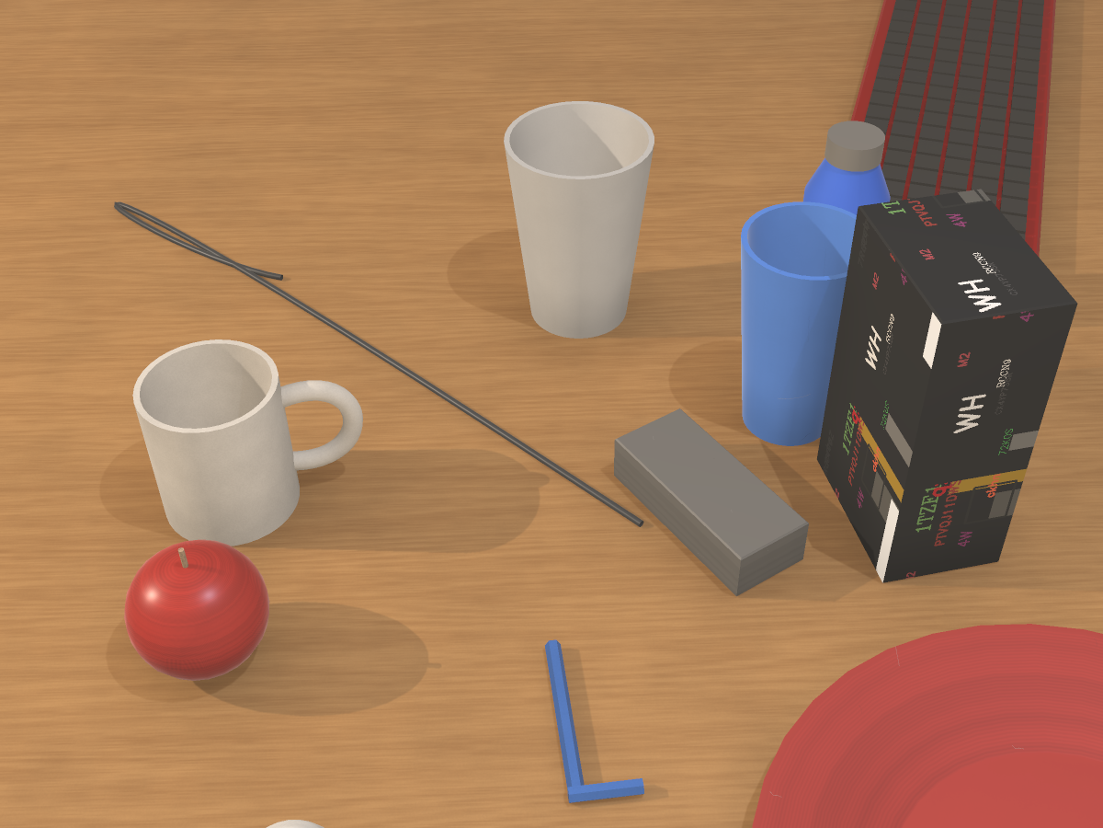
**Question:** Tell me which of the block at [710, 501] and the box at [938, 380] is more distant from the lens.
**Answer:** The block, by depth.

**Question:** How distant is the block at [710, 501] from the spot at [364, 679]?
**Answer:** The distance is about 18.1 cm.

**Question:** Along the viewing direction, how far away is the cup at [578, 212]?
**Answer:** 71.9 cm or so.

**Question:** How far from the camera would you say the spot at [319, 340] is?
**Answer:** I'd estimate 79.0 cm.

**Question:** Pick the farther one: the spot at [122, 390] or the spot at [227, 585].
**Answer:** That would be the spot at [122, 390].

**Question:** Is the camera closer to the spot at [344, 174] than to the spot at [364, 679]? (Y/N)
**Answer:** N.

